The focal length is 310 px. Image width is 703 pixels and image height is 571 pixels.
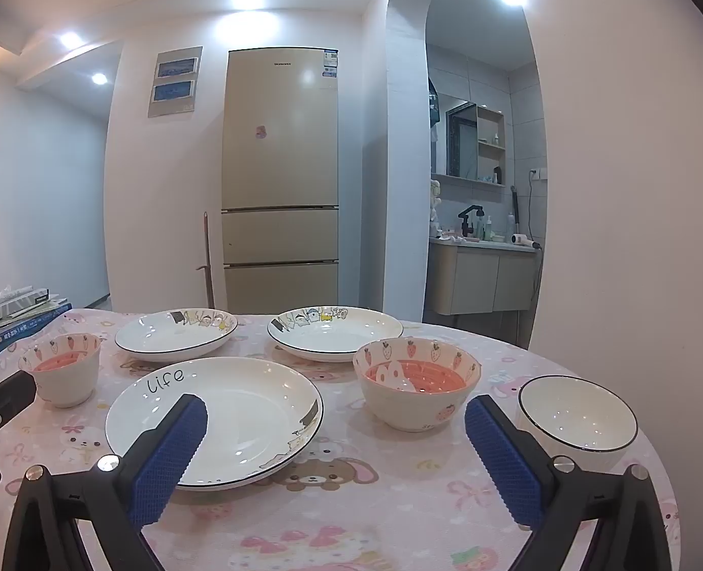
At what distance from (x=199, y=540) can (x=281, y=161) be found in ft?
4.373

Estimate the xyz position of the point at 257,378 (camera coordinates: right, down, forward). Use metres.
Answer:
(-0.101, 0.099, 0.315)

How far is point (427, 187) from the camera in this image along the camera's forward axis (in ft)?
4.899

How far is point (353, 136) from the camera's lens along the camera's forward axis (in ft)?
5.830

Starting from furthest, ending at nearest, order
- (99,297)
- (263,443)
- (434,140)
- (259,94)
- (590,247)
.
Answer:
(99,297)
(434,140)
(259,94)
(590,247)
(263,443)

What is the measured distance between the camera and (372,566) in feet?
0.418

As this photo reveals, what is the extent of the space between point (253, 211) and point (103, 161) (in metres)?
3.240

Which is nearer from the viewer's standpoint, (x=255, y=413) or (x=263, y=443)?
(x=263, y=443)

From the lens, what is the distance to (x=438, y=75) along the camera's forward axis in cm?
179.2

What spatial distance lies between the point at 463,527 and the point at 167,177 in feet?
6.481

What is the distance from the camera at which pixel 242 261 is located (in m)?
1.299

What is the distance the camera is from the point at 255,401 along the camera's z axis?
29.3cm

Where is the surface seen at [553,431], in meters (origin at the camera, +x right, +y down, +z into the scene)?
(0.184, 0.126, 0.214)

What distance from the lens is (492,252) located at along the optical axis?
164.6 centimetres

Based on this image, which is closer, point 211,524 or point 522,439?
point 522,439

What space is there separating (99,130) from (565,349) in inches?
175.19

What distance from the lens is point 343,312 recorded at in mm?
554

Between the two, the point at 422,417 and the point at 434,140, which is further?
the point at 434,140

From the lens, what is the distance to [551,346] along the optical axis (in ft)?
1.795

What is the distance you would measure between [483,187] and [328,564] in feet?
7.468

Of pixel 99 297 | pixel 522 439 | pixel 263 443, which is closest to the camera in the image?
pixel 522 439

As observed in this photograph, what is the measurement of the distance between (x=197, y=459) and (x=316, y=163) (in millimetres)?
1276

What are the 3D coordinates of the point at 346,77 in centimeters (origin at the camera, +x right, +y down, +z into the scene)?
(-1.3, -133.0, 167.3)
